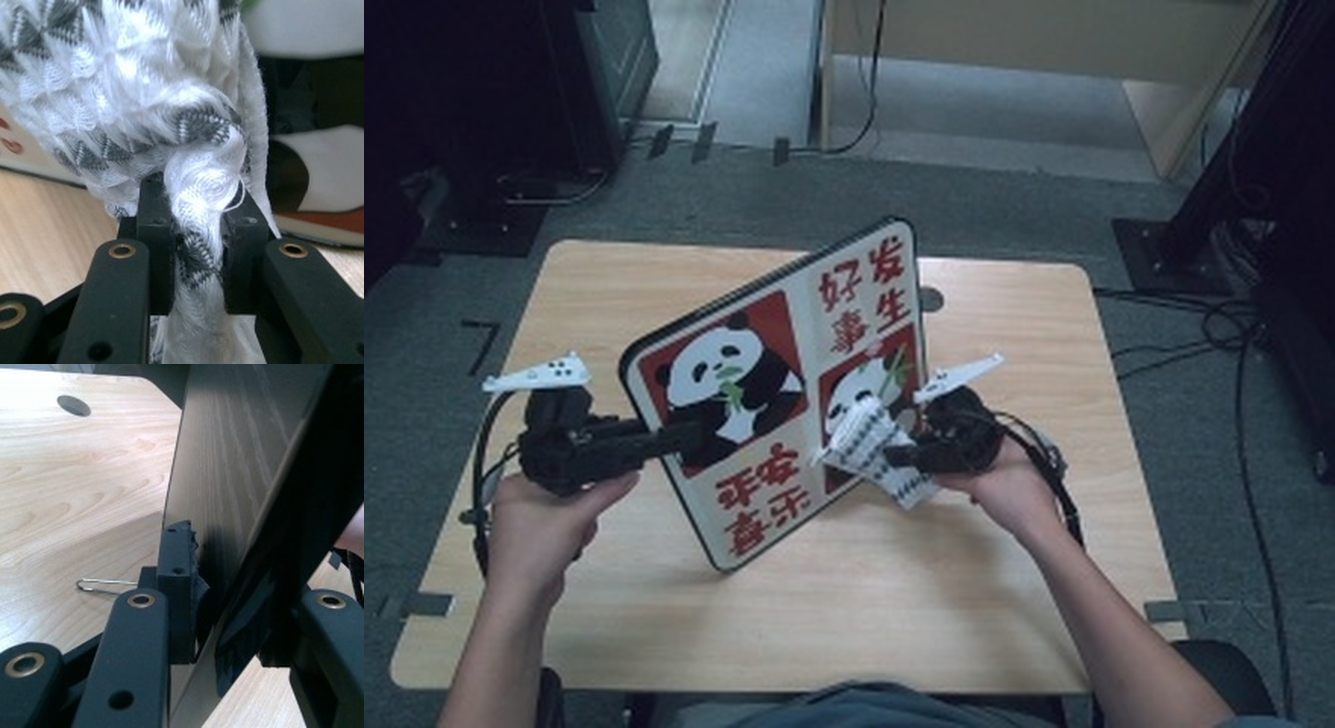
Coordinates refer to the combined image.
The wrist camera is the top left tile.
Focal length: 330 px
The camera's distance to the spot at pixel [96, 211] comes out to 0.171m.
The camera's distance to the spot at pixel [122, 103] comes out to 0.082m.
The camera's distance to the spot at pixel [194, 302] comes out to 0.080m.
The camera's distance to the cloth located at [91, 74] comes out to 0.081m.
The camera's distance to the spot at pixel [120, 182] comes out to 0.099m.
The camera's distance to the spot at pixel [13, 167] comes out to 0.184m.
